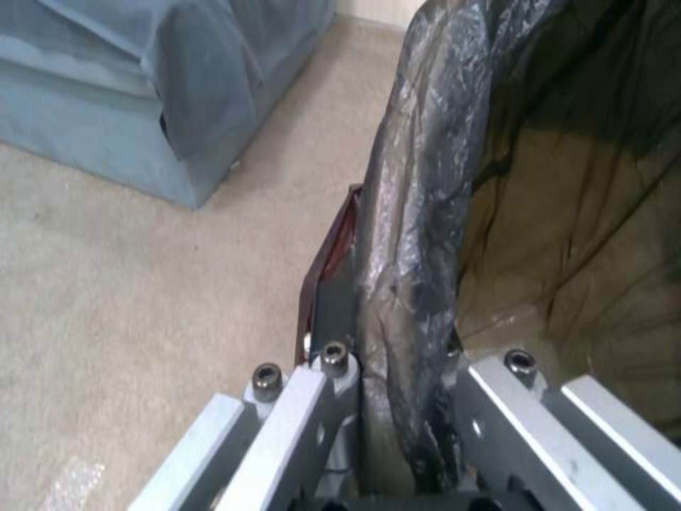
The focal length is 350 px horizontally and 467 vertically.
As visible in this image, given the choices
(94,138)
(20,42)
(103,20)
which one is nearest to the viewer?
(103,20)

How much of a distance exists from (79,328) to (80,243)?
0.129 m

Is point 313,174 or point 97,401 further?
point 313,174

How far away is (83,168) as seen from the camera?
25.15 inches

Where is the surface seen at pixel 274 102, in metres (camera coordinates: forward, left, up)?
(0.813, 0.151, 0.280)

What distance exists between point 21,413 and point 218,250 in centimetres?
29.3

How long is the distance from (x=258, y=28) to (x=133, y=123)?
22.5cm

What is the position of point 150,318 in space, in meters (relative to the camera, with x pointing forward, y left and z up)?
(0.518, 0.282, -0.064)

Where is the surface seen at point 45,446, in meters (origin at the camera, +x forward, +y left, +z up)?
(0.390, 0.333, -0.158)

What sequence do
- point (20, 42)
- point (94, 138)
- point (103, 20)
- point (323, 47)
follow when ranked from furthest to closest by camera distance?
1. point (323, 47)
2. point (94, 138)
3. point (20, 42)
4. point (103, 20)

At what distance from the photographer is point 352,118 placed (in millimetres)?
818

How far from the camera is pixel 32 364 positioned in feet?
1.440

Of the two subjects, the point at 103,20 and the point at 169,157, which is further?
the point at 169,157

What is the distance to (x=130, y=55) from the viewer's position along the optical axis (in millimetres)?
421

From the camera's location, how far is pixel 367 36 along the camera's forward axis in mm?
1060

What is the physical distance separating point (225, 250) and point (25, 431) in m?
0.305

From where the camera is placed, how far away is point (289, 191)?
676 millimetres

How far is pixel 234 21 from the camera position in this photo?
0.468m

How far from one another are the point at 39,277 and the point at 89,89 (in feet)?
0.730

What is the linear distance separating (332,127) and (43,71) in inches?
20.18

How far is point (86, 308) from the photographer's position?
49.9cm

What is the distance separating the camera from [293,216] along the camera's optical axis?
0.644 meters

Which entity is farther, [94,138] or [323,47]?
[323,47]
